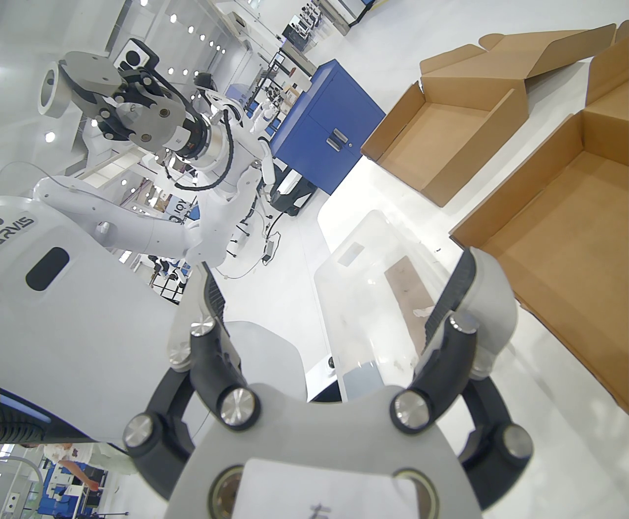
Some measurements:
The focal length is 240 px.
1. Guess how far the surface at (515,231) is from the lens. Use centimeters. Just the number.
32.7
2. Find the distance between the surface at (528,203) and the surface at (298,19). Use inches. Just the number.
237.5
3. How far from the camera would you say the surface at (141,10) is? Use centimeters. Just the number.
393.1
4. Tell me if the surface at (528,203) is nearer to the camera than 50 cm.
yes
